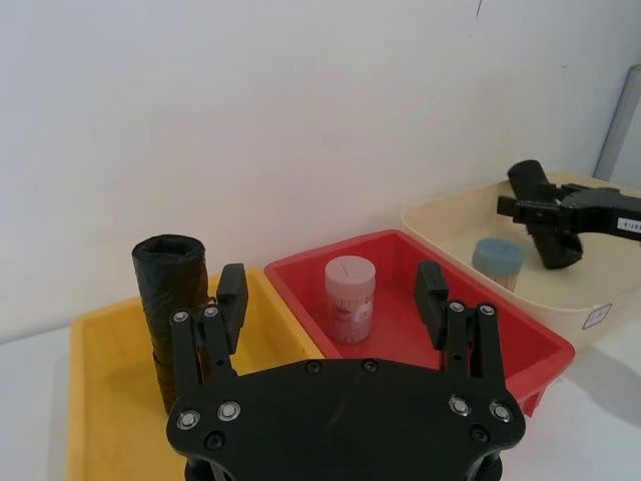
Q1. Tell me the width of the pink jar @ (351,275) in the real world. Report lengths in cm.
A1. 4.5 centimetres

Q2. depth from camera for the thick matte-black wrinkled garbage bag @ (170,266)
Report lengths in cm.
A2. 26.6 centimetres

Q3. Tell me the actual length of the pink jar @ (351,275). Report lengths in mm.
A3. 94 millimetres

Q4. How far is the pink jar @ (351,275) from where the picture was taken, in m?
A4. 0.398 metres

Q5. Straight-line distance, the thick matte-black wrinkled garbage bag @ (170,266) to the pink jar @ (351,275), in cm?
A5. 18.8 centimetres

